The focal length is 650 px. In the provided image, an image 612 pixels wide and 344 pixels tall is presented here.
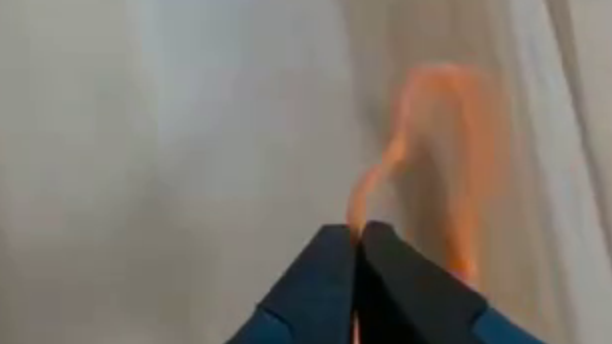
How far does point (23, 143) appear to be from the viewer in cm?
13.2

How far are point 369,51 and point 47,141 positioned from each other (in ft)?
0.226

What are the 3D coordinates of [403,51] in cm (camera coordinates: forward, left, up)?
(13.6, -2.0, 2.6)

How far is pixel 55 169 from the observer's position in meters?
0.132

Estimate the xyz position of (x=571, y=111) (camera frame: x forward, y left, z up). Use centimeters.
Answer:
(13.8, -5.6, 1.3)

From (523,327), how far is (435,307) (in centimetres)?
7.0

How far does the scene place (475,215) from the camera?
136 millimetres

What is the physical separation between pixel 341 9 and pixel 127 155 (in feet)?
0.177

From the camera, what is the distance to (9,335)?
13.1 centimetres

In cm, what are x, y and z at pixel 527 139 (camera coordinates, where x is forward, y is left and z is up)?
(13.7, -4.6, 0.7)

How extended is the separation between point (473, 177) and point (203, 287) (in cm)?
6.0

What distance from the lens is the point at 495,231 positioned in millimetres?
136

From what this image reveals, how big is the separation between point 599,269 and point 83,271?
0.349ft

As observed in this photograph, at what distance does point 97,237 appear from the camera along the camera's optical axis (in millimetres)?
132

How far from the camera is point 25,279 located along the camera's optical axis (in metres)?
0.131

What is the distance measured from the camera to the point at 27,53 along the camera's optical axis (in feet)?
0.433

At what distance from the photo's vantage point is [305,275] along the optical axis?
83mm
